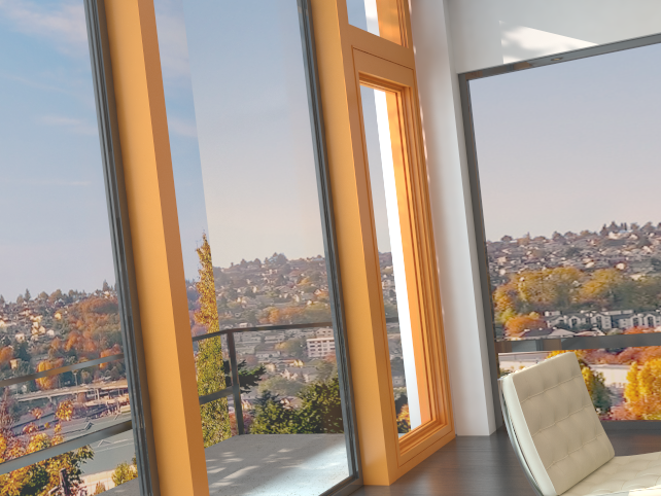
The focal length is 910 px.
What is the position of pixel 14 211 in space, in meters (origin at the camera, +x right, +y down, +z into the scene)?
(-1.11, -0.13, 3.17)

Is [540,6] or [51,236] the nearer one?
[51,236]

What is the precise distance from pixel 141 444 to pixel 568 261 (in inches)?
146

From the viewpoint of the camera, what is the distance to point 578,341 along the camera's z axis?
6.35 m

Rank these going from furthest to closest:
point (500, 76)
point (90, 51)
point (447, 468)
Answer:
point (500, 76) > point (447, 468) > point (90, 51)

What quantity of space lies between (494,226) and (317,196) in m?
1.77

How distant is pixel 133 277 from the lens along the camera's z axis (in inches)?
145

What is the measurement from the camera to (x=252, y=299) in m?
4.57

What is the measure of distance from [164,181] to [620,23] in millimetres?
3735

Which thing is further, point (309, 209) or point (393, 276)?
point (393, 276)

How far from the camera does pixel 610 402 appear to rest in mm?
6303

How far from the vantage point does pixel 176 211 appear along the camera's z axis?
12.2 feet

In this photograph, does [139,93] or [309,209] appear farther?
[309,209]

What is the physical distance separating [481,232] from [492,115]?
83 centimetres

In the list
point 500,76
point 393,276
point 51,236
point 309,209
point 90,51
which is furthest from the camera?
point 500,76

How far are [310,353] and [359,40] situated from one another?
1977 mm

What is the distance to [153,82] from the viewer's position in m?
3.67

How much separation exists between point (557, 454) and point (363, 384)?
1.82 meters

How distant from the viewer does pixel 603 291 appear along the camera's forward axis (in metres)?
6.29

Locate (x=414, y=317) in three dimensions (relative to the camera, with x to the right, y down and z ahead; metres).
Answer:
(0.58, 0.48, 6.31)

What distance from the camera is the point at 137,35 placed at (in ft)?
11.9

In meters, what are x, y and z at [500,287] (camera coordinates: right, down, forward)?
(1.22, 0.29, 6.59)

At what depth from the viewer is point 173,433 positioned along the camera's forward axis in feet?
12.0
